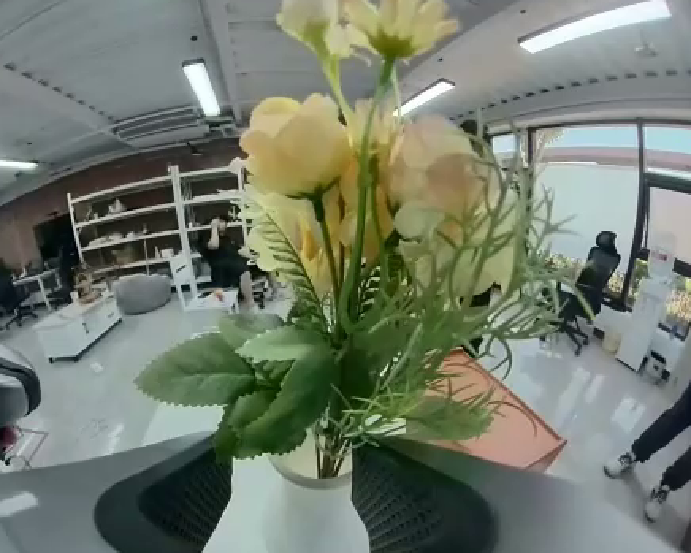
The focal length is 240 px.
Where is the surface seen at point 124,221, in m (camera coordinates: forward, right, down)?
(3.009, -3.656, -1.114)

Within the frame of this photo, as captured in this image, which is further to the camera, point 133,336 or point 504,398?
point 133,336

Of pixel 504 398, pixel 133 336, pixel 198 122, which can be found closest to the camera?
pixel 504 398

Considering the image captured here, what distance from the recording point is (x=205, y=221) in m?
3.576

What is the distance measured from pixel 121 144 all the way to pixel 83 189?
3.603 ft

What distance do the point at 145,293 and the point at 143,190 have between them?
75.65 inches

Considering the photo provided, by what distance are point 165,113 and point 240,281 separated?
2595 mm

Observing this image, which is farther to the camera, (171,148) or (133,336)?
(171,148)

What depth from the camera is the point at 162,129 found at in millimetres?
2593

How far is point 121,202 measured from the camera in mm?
2925

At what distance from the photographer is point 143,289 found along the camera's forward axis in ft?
8.239

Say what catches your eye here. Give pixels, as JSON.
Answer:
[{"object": "vase", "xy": [317, 533]}]

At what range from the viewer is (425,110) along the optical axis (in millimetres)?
3696

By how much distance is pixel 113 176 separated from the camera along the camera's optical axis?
2.863 meters

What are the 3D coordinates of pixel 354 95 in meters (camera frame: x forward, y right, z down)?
(3.229, 0.229, -2.653)

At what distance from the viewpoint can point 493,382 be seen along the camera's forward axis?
337 mm

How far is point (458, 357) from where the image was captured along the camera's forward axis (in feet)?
1.357

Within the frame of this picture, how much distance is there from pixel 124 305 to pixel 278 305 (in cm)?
211.8
